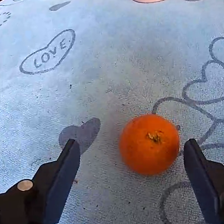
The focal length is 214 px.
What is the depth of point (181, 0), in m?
0.286
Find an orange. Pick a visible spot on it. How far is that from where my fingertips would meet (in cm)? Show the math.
Where the fingertips would meet: pixel (131, 148), depth ≈ 12.9 cm
Orange: pixel (149, 149), depth ≈ 12.1 cm
Ahead = object depth − fingertip depth = 12.1 − 12.9 = -0.8 cm
Right of the fingertips ≈ 1.0 cm
Down from the fingertips ≈ -0.2 cm
Distance = √(ahead² + right² + down²) = √((-0.8)² + 1.0² + (-0.2)²) = 1.3 cm
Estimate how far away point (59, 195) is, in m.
0.081
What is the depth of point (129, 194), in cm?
13.0
